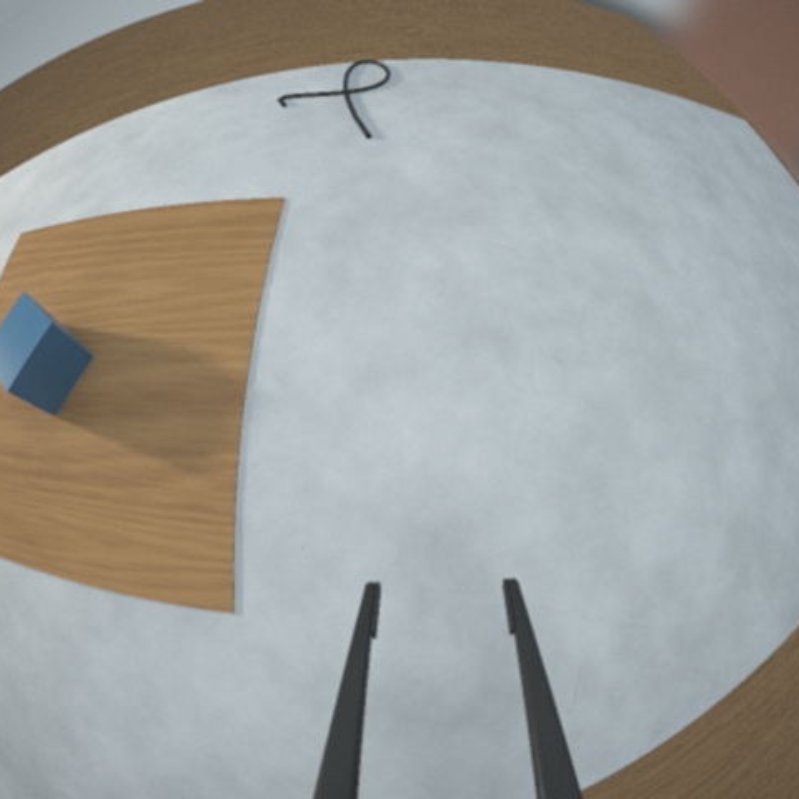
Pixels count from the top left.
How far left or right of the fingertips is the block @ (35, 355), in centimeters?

left 23 cm

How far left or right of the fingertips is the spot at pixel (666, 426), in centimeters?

right 16 cm

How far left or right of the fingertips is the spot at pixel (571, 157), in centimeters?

right 13 cm

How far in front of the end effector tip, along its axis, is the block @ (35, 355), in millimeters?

79 mm

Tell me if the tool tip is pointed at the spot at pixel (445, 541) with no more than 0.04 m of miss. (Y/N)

N

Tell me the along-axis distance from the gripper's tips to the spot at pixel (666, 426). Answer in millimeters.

139 mm

